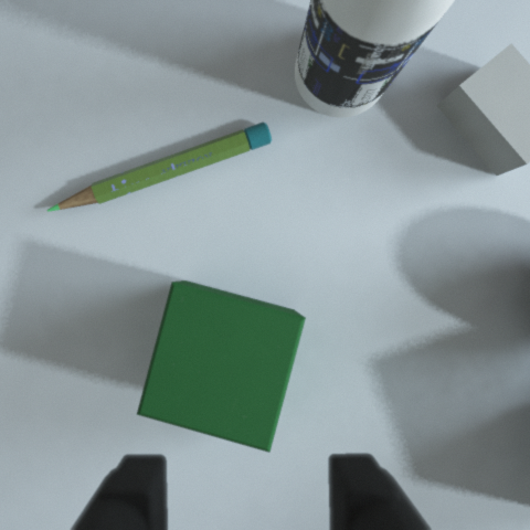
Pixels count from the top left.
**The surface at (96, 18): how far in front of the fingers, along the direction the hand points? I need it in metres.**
0.142 m or so.

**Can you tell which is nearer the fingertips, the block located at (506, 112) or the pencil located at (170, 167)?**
Should be the pencil.

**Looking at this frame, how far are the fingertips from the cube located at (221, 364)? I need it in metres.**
The fingertips are 0.091 m from the cube located at (221, 364).

